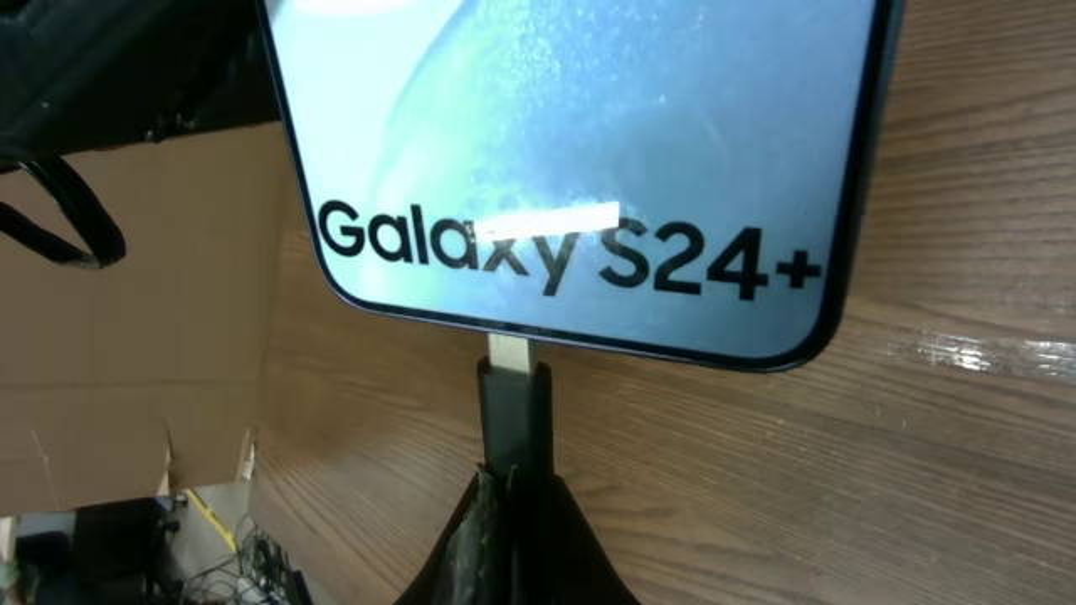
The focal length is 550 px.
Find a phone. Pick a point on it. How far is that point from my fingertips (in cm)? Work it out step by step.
Where the fingertips would meet: at (531, 500), depth ≈ 9.5 cm
Phone: at (584, 162), depth ≈ 6.6 cm
Forward = object depth - fingertip depth = 6.6 - 9.5 = -2.9 cm
Right of the fingertips ≈ 0.6 cm
Down from the fingertips ≈ -5.2 cm
Distance = √(forward² + right² + down²) = √((-2.9)² + 0.6² + (-5.2)²) = 6.0 cm
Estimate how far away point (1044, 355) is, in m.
0.26
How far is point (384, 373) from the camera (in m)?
0.61
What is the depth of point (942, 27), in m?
0.30
